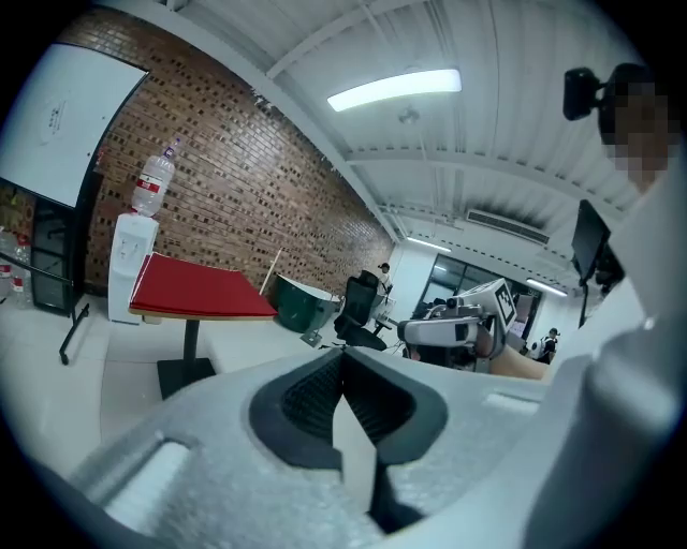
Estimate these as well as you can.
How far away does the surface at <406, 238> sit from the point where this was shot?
Somewhere near 489.1 cm.
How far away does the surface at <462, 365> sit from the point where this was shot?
Somewhere near 17.0 cm.
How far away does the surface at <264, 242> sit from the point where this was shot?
Somewhere near 189.0 cm.
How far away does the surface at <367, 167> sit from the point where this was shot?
Somewhere near 267.4 cm.
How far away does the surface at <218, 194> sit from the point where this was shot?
Somewhere near 129.4 cm.
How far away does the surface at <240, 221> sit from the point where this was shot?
Somewhere near 157.5 cm.
